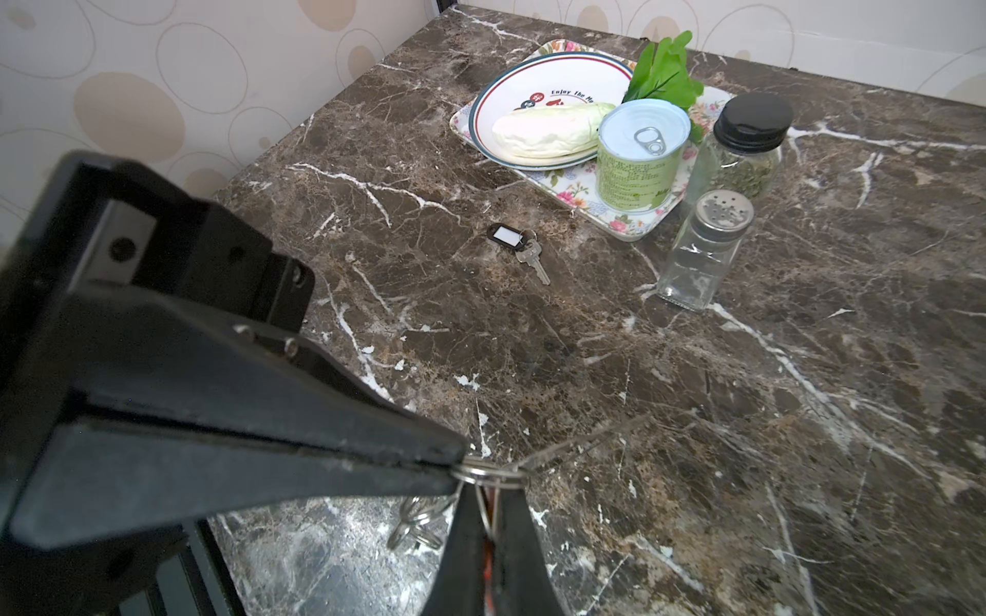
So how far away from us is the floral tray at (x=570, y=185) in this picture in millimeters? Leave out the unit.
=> 372
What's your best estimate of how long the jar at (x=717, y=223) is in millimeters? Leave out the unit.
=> 89
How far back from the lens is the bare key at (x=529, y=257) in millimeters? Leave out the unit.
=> 342
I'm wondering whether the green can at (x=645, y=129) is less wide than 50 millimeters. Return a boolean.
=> false
